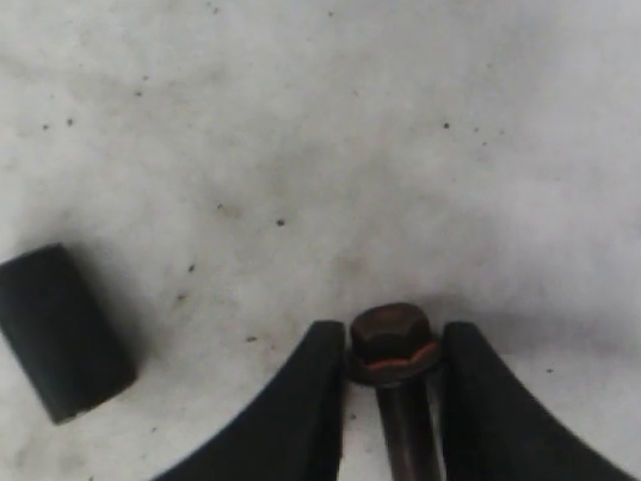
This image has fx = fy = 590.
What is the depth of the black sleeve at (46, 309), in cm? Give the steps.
Actual span: about 3.4 cm
Endpoints: (16, 257), (101, 403)
Span in the image = sqrt((101 - 16)^2 + (403 - 257)^2) = 169 px
Distance = focal length * actual span / span in the image = 590 * 3.4 / 169 = 11.9 cm
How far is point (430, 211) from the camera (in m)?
0.127
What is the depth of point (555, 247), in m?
0.126
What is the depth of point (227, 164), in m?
0.129
